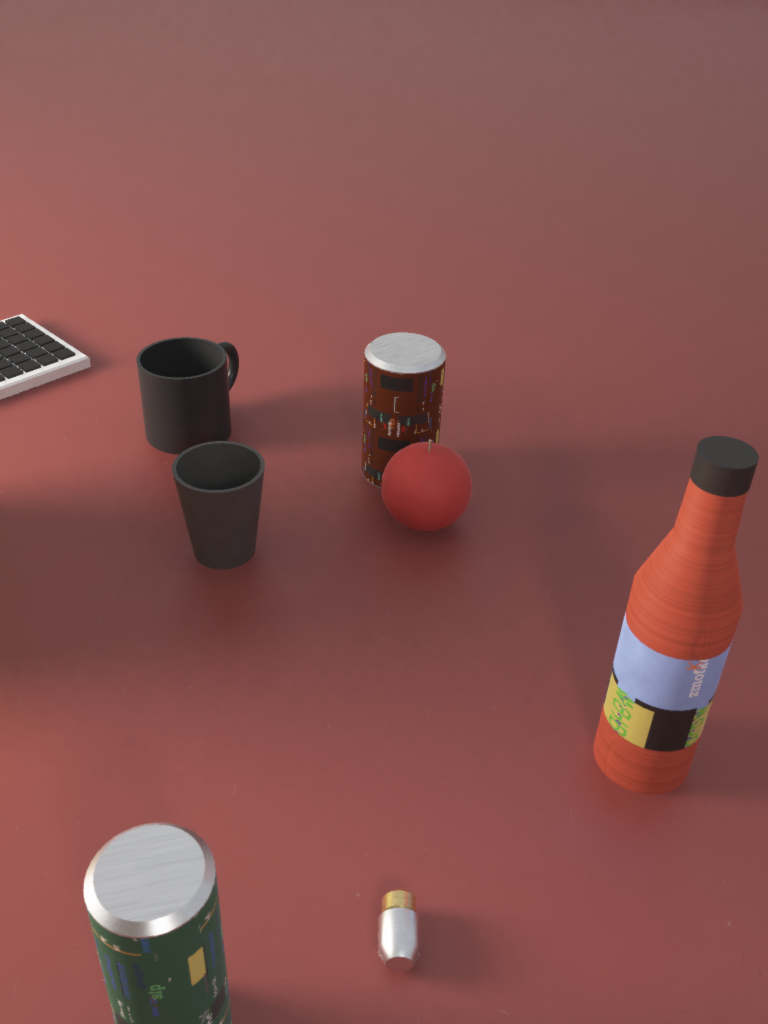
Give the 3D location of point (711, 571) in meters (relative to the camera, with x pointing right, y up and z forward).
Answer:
(0.171, -0.031, 0.525)

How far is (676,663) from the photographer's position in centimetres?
55.1

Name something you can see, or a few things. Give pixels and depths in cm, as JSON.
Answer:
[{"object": "mug", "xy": [186, 399], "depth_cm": 86.5}]

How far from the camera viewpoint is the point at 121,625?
72.0 cm

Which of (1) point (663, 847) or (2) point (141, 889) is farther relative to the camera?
(1) point (663, 847)

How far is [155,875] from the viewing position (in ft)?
1.346

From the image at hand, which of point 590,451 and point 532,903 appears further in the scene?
point 590,451

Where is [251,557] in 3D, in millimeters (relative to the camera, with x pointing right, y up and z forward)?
(-103, -35, 784)

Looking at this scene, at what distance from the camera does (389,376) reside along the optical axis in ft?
2.607

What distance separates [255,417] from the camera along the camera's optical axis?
953mm

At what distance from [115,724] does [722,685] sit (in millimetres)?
408

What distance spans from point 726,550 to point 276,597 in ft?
1.135

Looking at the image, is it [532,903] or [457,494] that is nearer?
[532,903]

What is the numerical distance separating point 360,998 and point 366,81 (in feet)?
5.988

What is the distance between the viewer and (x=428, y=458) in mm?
786

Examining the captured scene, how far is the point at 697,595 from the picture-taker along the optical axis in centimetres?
52.9

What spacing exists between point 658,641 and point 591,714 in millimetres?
136

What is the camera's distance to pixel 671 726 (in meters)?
0.580
